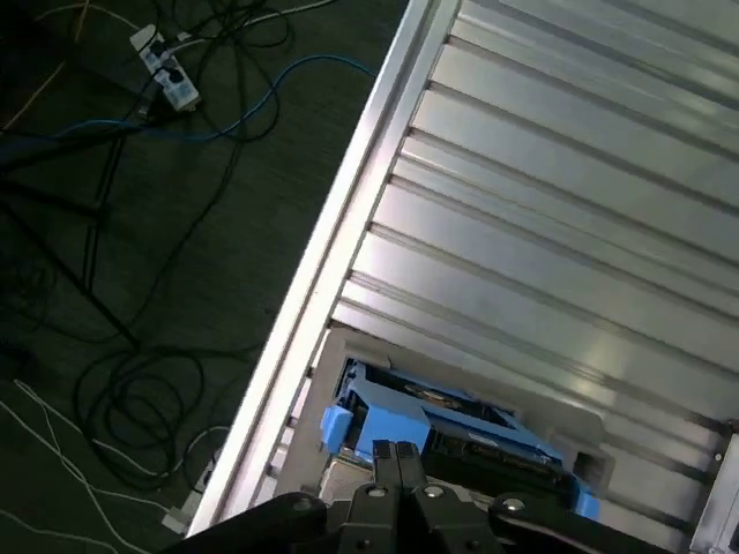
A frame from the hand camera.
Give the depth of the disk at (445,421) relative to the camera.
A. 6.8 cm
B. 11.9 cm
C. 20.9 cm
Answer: C.
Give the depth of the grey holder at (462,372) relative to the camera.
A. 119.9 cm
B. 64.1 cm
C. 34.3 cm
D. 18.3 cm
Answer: C.
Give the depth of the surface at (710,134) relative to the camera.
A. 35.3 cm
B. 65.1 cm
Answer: A.
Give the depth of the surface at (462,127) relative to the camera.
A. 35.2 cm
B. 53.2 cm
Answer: A.
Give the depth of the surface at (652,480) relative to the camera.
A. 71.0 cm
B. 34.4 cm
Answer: B.
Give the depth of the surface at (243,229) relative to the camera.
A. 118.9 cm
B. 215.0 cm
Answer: A.
